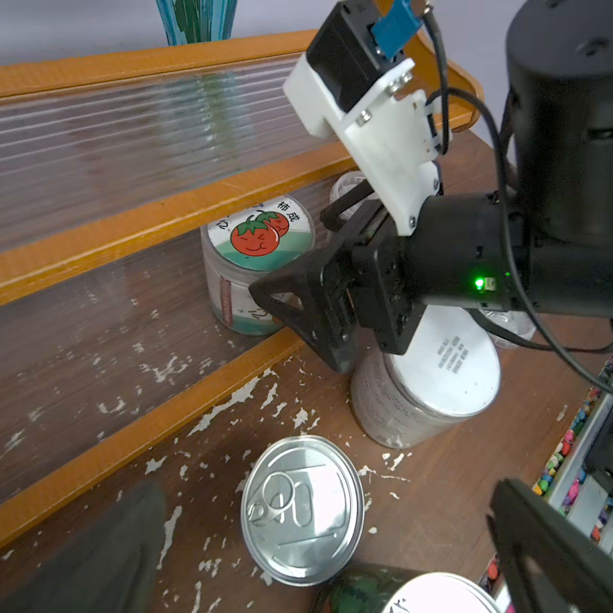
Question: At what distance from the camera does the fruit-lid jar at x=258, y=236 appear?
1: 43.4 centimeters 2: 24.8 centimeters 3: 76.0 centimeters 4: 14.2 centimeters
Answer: 2

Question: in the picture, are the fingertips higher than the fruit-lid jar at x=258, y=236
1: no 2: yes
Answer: 1

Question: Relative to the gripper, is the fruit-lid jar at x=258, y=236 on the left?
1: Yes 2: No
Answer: 1

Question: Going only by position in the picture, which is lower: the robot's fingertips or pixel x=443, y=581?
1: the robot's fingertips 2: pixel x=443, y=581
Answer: 2

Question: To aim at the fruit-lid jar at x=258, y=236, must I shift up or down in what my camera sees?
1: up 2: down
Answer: 1

